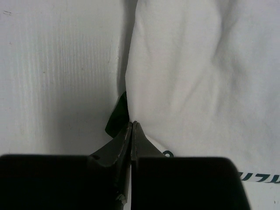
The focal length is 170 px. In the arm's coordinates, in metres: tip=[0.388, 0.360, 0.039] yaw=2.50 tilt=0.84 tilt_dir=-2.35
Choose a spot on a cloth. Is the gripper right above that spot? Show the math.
Cloth: pixel (197, 78)
Where the gripper would land: (130, 123)
Gap right in the image ≈ 0.068 m
Gap up in the image ≈ 0.044 m
Image right, in the arm's axes = (cos(yaw), sin(yaw)) = (cos(2.50), sin(2.50)) = (-0.801, 0.598)
Image up, in the arm's axes = (-sin(yaw), cos(yaw)) = (-0.598, -0.801)
Move = gap right * image right + gap up * image up = 0.068 * (-0.801, 0.598) + 0.044 * (-0.598, -0.801) = (-0.081, 0.005) m
New position = tip + move = (0.388, 0.360) + (-0.081, 0.005) = (0.307, 0.365) m
Length of the move = sqrt((-0.081)^2 + 0.005^2) = 0.081 m
Lined up (within 0.02 m)? 0.081 >= 0.02, so no
